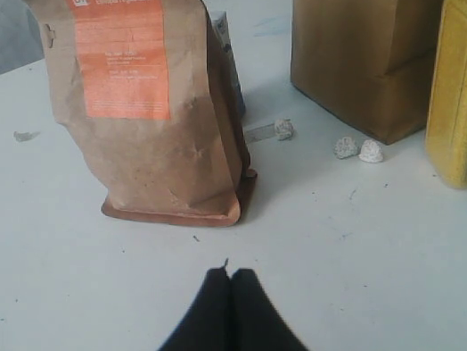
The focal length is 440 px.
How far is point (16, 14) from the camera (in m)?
0.686
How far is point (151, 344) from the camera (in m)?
0.265
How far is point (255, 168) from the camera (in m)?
0.376
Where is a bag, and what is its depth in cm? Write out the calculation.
Position in the image: (143, 99)
Edges: (64, 125), (230, 81)
Size in the image = √((230 - 64)² + (125 - 81)²) = 172 px
Actual size ≈ 11.5 cm
Distance = focal length · actual size / size in the image = 440 · 11.5 / 172 = 29.4 cm
